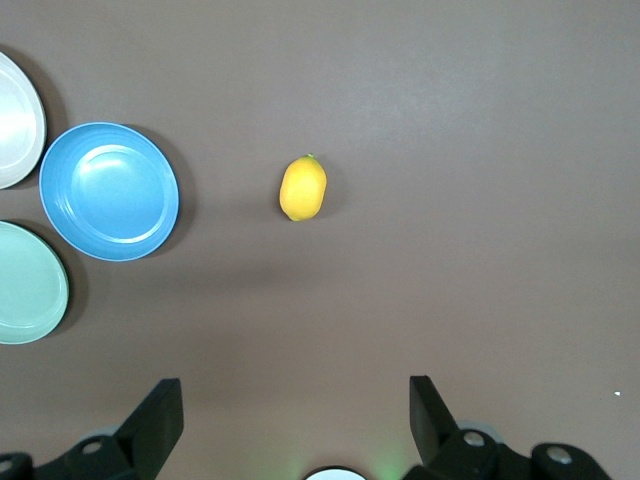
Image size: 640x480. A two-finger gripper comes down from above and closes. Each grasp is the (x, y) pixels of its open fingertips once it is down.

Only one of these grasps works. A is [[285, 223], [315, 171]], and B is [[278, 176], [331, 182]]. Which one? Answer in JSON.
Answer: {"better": "B", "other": "finger_hits_object"}

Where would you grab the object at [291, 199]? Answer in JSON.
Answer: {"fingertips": [[275, 180], [331, 194]]}

